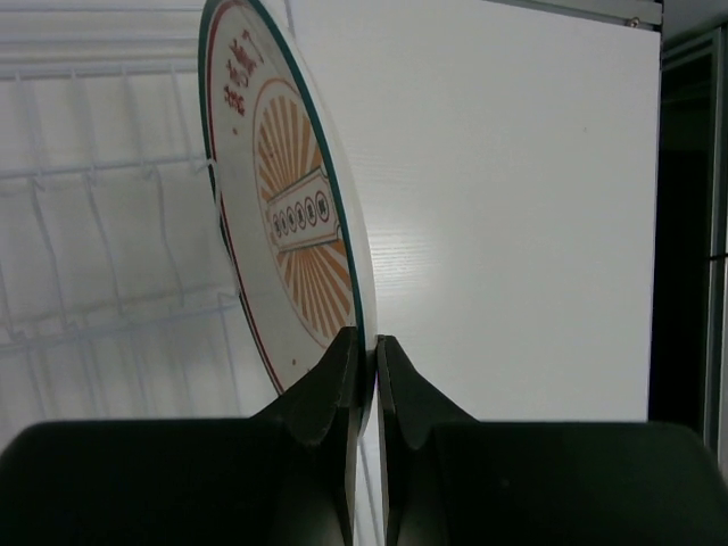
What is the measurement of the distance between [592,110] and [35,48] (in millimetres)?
462

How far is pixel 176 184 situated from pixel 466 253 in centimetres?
24.5

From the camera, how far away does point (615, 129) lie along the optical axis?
44.8 centimetres

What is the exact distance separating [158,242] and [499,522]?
0.338m

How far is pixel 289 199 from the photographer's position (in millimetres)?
183

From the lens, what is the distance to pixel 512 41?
404 millimetres

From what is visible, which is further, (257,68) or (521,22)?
(521,22)

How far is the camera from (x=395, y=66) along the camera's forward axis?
0.370 metres

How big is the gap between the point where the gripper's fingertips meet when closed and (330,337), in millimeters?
31

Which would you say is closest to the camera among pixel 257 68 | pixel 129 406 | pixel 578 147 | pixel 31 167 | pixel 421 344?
pixel 257 68

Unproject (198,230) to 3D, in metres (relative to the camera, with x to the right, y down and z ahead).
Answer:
(-0.129, -0.036, 0.330)

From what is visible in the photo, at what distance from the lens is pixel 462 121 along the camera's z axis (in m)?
0.393

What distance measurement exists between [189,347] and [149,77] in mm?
196

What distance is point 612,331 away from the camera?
18.28 inches

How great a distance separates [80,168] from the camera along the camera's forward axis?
0.997 ft

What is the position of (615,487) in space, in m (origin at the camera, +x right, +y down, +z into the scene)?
(0.017, 0.015, 0.031)

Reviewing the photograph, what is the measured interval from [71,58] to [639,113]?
505 mm

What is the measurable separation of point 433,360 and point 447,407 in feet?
1.049

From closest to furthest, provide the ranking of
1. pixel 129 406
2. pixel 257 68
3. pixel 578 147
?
pixel 257 68 < pixel 129 406 < pixel 578 147

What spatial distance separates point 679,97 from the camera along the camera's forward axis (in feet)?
2.077

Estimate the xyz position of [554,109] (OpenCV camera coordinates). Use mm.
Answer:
(173, -161, 423)

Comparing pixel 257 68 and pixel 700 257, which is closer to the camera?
pixel 257 68

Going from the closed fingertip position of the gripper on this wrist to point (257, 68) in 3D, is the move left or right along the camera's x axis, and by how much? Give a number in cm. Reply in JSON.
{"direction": "left", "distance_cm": 4.1}

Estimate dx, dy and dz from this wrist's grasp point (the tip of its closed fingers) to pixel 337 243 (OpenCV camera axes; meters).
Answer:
(-0.009, -0.034, 0.007)

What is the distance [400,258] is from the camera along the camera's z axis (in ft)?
1.257

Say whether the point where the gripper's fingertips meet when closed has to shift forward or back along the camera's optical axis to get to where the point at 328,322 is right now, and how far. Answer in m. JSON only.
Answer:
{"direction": "forward", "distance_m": 0.026}

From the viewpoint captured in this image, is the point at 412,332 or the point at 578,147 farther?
the point at 578,147
